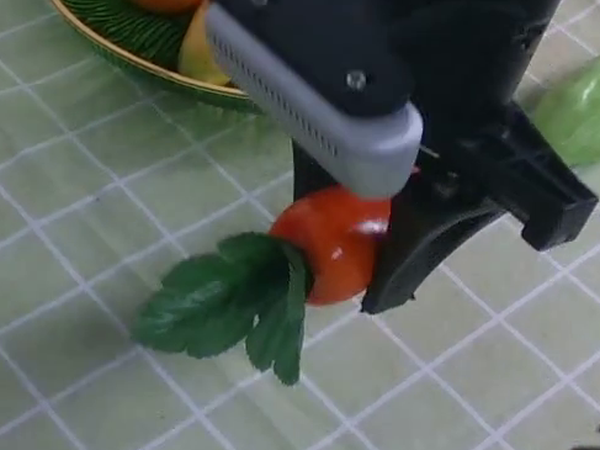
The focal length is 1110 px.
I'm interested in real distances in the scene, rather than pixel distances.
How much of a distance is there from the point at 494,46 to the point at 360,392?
186 millimetres

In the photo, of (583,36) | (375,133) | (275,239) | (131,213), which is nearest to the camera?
(375,133)

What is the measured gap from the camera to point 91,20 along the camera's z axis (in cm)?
58.7

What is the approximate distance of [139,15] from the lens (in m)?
0.588

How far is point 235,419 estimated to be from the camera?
0.459 meters

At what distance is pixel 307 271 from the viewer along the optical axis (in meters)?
0.398

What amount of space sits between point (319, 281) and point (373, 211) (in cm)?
3.2

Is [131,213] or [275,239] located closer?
[275,239]

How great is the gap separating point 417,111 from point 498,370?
213mm

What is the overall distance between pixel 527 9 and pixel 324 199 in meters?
0.096

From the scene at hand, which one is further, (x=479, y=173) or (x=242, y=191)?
(x=242, y=191)

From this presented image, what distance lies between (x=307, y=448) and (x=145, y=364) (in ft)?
0.251

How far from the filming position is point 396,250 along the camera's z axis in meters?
0.393

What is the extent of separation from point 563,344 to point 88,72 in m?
0.278

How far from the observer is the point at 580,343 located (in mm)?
529

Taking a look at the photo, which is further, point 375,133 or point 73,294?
point 73,294

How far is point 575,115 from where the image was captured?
57.7cm

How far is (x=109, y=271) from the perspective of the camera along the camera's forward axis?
49.9cm

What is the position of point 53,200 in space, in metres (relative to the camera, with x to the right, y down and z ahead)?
(-0.117, -0.012, 0.523)

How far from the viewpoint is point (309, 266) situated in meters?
0.397

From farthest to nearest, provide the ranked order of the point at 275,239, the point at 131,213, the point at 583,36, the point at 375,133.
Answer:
the point at 583,36 > the point at 131,213 > the point at 275,239 > the point at 375,133

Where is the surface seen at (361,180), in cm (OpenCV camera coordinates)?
(1.8, -1.3, 32.8)

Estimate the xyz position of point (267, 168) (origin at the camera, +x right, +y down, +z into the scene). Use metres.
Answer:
(-0.016, -0.029, 0.566)
